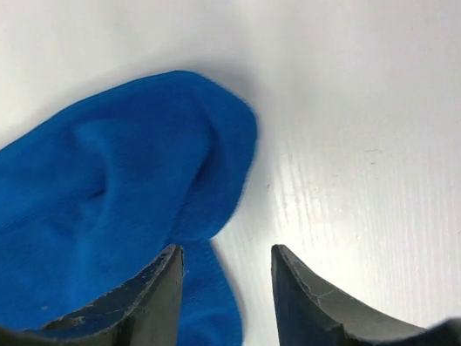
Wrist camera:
Query: The royal blue towel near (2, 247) sits on which side of the fingers, left or right?
Result: left
Query: How far ahead of the fingertips is the royal blue towel, measured along the gripper's pointing direction (millimetres)?
Result: roughly 42 millimeters
